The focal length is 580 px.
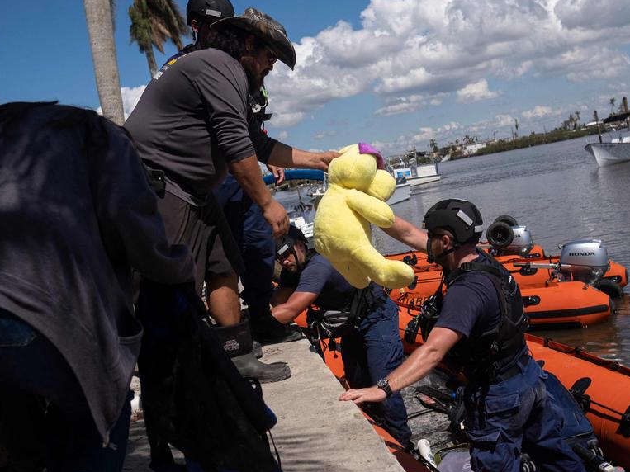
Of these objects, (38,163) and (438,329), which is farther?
(438,329)

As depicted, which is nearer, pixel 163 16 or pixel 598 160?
pixel 163 16

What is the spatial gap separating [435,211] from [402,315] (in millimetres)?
4269

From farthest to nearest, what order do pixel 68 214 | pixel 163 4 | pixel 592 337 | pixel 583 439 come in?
1. pixel 163 4
2. pixel 592 337
3. pixel 583 439
4. pixel 68 214

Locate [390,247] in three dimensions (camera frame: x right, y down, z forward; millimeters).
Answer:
(2985, 463, 22740)

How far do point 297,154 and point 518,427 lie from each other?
6.85 ft

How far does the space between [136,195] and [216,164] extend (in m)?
1.26

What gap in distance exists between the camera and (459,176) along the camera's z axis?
69.7 meters

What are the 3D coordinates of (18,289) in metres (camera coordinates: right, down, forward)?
(-0.65, 0.12, 1.29)

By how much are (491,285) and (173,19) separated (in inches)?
892

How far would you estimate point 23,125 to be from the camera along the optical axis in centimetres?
146

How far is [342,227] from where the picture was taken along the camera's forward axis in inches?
115

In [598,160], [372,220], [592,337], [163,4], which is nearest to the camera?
[372,220]

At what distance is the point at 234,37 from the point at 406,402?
14.5 ft

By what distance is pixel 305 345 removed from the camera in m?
4.54

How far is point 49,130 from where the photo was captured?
4.80 ft

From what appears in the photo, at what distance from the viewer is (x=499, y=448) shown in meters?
3.39

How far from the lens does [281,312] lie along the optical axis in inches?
184

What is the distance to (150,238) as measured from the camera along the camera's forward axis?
1554mm

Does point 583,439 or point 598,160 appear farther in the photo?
point 598,160

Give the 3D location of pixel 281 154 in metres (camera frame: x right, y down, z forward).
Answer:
(-0.20, -0.49, 3.47)

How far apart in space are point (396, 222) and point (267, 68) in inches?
43.0

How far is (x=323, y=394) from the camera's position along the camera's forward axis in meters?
3.33
